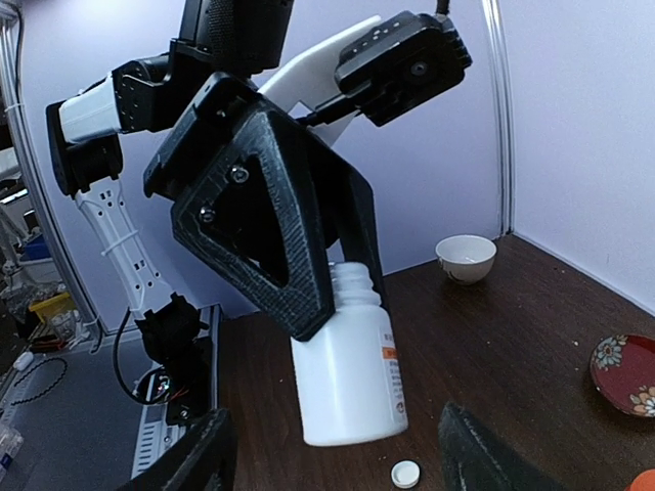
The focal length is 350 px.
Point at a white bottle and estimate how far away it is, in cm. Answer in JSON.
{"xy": [351, 398], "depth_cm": 8.9}
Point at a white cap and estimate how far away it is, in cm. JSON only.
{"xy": [405, 473], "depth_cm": 31.3}
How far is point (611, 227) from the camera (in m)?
0.505
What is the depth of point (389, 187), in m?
0.715
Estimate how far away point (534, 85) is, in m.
0.599
